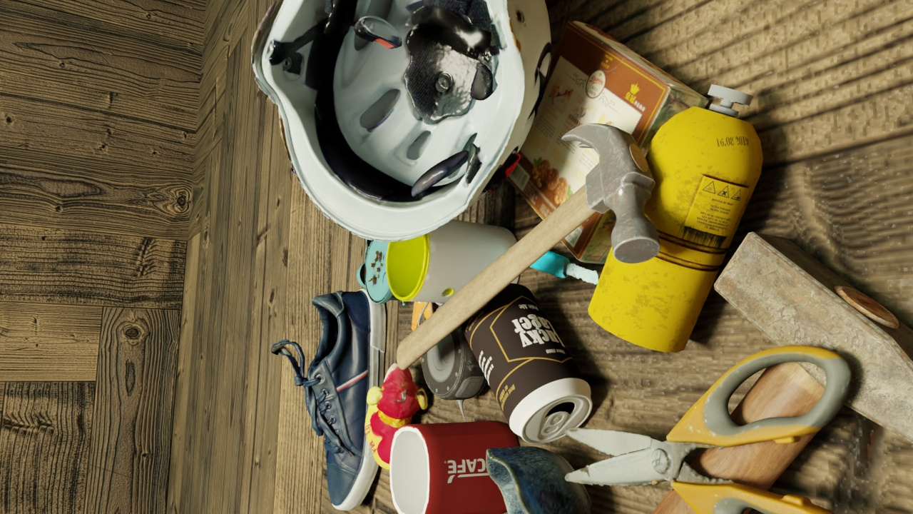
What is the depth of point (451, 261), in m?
0.59
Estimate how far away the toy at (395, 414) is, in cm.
76.9
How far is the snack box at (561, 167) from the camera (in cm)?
52.6
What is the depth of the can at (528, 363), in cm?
55.2
